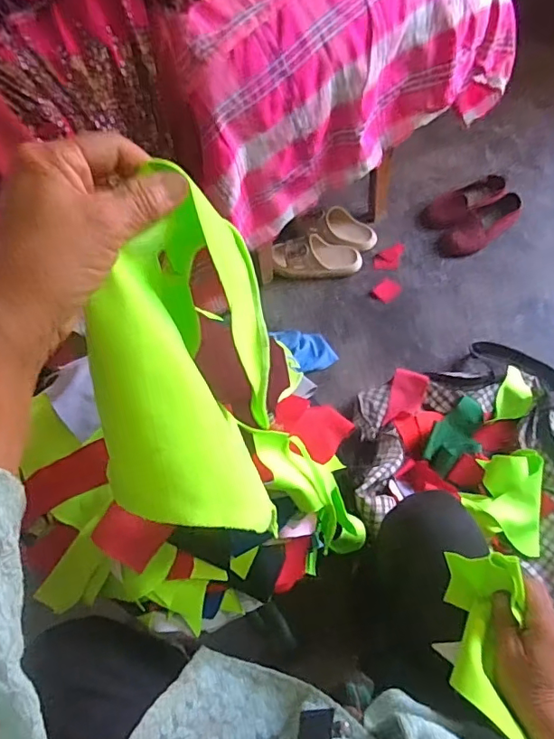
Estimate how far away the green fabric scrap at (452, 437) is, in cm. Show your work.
Opposite edges: (430, 466), (484, 412)
Physical size across the line of sight ≈ 14.3 cm
Size in the image = √((484 - 430)² + (466 - 412)²) = 76 px
Focal length ≈ 520 px
Depth = focal length · physical size / size in the image = 520 · 14.3 / 76 = 97.8 cm
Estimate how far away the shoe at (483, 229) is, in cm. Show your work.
Opposite edges: (440, 256), (521, 202)
Physical size across the line of sight ≈ 23.5 cm
Size in the image = √((521 - 440)² + (256 - 202)²) = 97 px
Depth = focal length · physical size / size in the image = 520 · 23.5 / 97 = 126.0 cm
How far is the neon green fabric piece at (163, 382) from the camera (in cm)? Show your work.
Opposite edges: (189, 180), (198, 527)
Physical size across the line of sight ≈ 21.8 cm
Size in the image = √((198 - 189)² + (527 - 180)²) = 347 px
Depth = focal length · physical size / size in the image = 520 · 21.8 / 347 = 32.7 cm
